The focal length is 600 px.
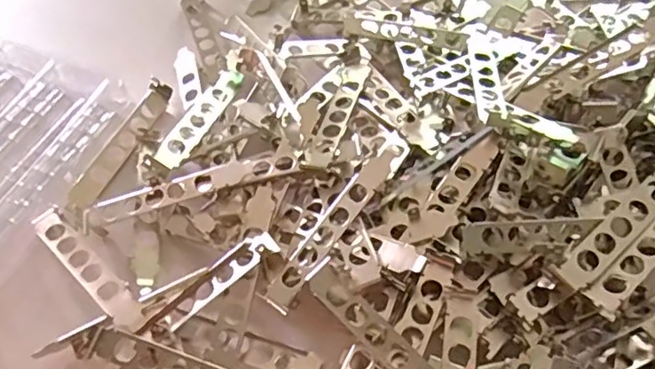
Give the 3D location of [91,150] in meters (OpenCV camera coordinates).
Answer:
(-0.173, -0.025, 0.443)

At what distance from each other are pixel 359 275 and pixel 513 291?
9.2 cm

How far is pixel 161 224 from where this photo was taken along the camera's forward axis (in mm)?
405

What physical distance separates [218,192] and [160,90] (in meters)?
0.125

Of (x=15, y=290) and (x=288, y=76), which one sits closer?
(x=15, y=290)

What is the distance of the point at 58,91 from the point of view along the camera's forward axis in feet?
1.573

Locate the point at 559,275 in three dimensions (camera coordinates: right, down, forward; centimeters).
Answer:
(13.2, 5.2, 34.5)

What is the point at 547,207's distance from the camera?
14.85 inches

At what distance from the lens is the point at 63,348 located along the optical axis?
1.172ft

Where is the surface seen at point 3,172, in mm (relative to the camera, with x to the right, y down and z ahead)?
(-238, -9, 443)

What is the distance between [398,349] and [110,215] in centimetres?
21.1

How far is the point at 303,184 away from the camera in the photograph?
1.333 feet

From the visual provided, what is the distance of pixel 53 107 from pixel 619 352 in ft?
1.417

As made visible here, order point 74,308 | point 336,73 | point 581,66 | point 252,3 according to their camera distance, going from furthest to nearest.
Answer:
point 252,3 > point 336,73 > point 581,66 > point 74,308

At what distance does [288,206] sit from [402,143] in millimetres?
87

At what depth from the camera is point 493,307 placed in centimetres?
36.1

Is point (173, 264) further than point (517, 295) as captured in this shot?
Yes

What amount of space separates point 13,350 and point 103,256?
7.5cm

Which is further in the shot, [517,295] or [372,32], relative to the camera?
[372,32]

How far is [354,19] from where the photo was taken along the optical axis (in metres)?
0.463

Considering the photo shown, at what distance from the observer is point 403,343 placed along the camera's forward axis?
337mm

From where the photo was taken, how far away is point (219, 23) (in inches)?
20.88

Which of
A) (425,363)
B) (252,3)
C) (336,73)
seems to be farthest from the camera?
(252,3)
